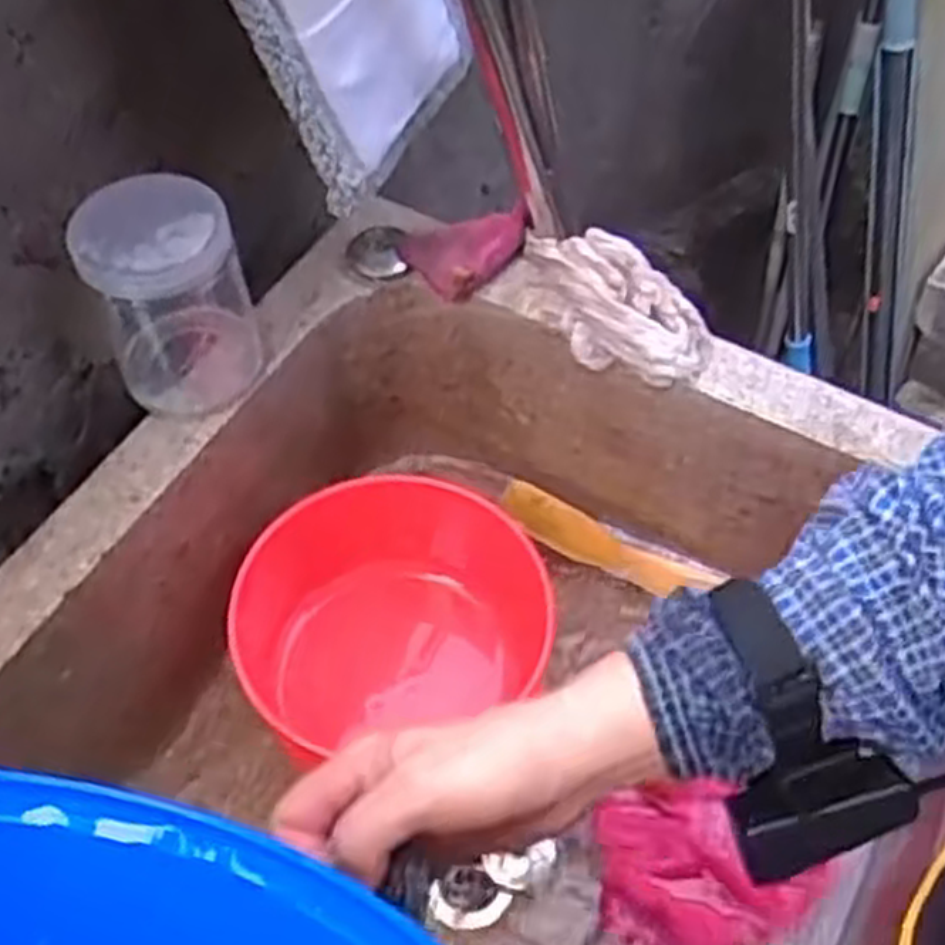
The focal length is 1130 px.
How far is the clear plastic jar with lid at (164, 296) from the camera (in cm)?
65.3
